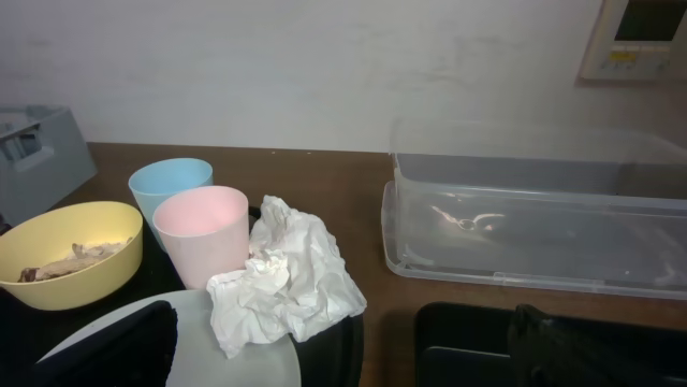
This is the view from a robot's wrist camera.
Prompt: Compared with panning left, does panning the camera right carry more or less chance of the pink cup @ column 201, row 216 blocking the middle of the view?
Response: less

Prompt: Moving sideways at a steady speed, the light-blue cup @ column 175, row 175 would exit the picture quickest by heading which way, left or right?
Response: left

